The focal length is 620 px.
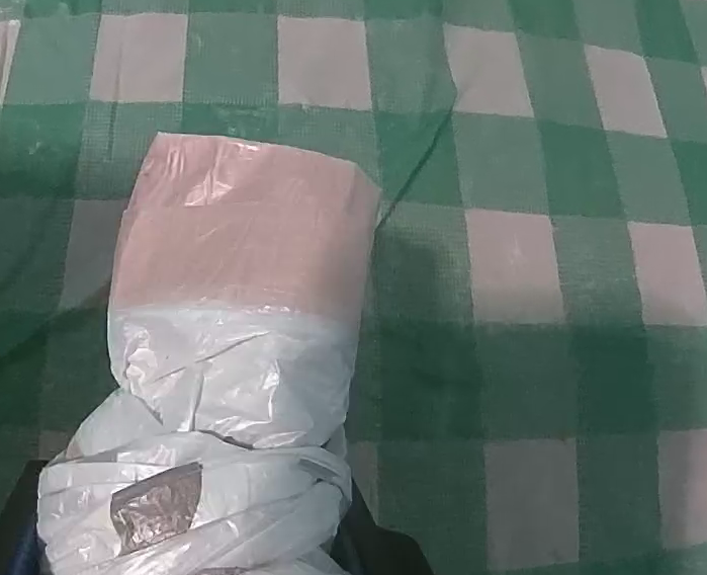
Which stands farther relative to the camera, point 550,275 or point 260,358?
point 550,275

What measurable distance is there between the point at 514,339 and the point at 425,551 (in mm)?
64

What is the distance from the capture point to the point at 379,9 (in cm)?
20.2

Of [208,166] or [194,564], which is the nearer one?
[194,564]

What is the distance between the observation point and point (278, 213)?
10.5cm

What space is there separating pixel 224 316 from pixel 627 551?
0.141 metres

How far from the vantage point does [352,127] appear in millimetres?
189

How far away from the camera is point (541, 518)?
0.160 m

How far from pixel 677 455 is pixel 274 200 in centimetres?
14.9

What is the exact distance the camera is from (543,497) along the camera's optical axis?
16.3 cm

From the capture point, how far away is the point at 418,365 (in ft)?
0.558

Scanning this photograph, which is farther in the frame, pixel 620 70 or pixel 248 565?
pixel 620 70

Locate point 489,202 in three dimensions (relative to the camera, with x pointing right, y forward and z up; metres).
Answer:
(0.043, 0.190, 0.026)

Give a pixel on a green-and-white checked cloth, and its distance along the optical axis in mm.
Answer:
(566,235), 191 mm

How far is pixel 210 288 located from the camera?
3.87 inches

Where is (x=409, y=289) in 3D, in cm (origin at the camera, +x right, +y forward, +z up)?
(1.6, 17.7, 0.0)

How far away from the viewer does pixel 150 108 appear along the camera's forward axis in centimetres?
17.9

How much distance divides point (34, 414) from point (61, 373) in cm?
1.3
